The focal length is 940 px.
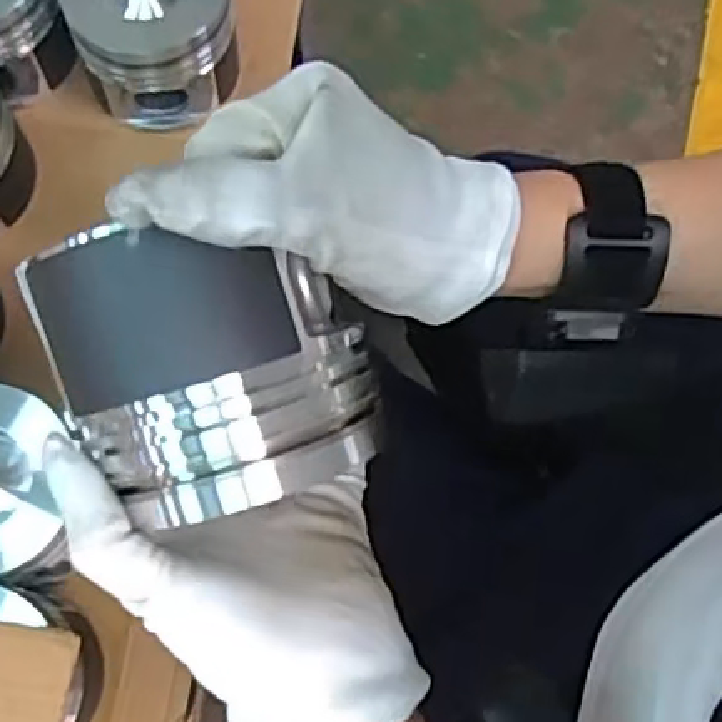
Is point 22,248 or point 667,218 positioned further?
point 22,248

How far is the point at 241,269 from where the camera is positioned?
29.2 cm

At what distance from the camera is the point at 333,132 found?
304 millimetres

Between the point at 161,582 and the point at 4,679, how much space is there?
25.0cm

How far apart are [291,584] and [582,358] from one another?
0.461ft

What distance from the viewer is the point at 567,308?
0.365 m

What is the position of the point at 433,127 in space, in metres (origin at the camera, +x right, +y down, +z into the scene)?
(0.085, -0.278, 1.164)

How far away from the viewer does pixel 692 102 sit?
3.846 ft

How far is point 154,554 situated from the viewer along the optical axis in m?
0.302

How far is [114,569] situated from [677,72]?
1077 millimetres

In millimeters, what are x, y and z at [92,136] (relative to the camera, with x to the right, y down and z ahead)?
(-198, -165, 694)

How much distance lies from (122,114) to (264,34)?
12.9cm

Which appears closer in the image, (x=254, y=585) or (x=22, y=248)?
(x=254, y=585)

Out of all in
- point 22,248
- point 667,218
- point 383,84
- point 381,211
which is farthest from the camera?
point 383,84

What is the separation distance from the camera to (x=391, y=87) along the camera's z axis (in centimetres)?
116.5

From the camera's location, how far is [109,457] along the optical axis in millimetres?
305

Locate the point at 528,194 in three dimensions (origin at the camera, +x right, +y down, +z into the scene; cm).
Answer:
(5.9, -5.9, 34.6)

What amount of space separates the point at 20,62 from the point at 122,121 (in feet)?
0.261

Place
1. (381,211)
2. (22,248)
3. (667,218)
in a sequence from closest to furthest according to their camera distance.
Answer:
(381,211) → (667,218) → (22,248)

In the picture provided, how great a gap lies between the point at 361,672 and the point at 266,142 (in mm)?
175

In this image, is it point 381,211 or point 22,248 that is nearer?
point 381,211

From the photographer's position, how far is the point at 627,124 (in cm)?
116.5

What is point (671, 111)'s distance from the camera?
1.168 m
